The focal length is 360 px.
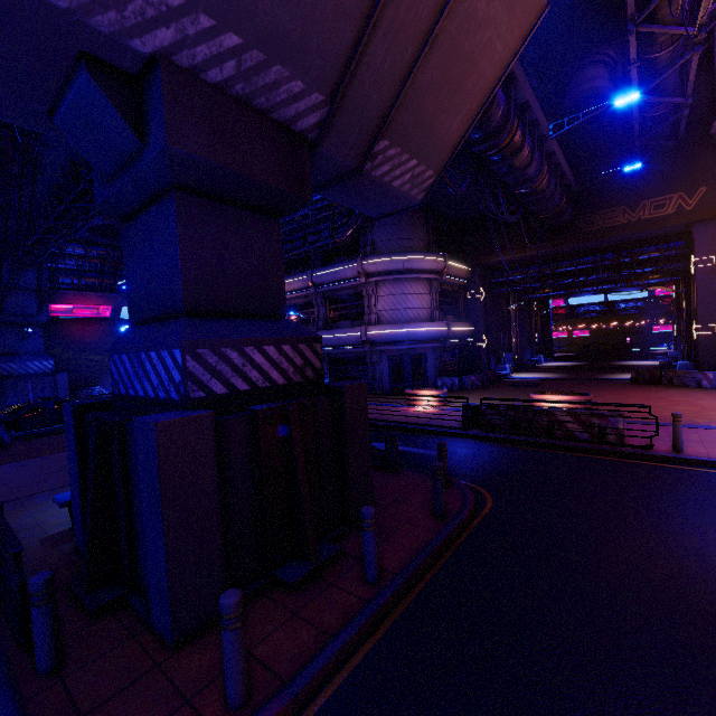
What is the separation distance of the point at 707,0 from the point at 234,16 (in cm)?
1641

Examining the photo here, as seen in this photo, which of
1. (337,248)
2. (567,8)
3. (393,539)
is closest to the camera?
(393,539)

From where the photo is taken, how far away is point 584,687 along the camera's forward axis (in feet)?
12.0

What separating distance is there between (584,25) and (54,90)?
2452 centimetres

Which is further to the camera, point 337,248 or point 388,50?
point 337,248

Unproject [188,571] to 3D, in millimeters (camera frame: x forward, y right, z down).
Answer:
(4352, -2060, 2591)

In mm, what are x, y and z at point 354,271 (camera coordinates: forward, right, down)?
(24609, -269, -5960)

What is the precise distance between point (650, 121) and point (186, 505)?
26719mm

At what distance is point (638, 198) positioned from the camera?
859 inches

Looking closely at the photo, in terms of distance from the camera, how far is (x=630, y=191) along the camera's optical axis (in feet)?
72.3

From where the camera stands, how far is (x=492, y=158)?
14.3 m

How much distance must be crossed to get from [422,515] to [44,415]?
2072 centimetres

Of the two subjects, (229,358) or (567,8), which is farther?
(567,8)

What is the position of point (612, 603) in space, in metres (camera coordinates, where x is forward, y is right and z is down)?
(4.76, 3.38, 3.26)

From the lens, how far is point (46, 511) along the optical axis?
8359mm

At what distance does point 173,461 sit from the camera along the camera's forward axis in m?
4.25

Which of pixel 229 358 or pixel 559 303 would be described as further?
pixel 559 303

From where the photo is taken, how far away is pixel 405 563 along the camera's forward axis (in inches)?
220

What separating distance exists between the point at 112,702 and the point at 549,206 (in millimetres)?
24542

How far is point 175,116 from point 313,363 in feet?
13.9

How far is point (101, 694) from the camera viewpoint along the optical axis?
146 inches

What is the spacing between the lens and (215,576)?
4617mm

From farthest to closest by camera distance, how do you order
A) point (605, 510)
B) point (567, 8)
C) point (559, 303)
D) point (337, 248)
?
1. point (559, 303)
2. point (337, 248)
3. point (567, 8)
4. point (605, 510)
